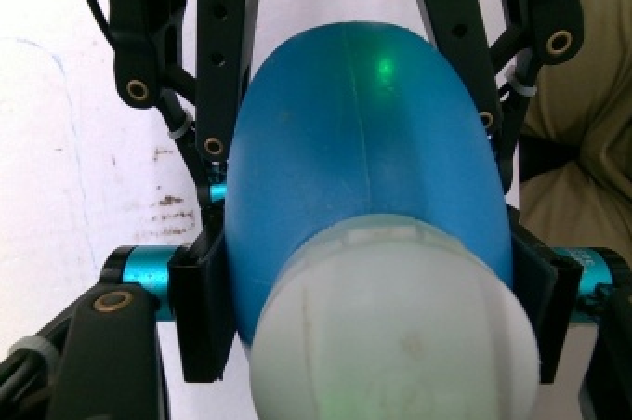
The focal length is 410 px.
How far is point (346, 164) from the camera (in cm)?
7.2
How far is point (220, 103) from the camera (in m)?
0.104
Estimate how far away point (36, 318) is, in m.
0.296
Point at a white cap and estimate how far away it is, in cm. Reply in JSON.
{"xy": [395, 354], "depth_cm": 5.4}
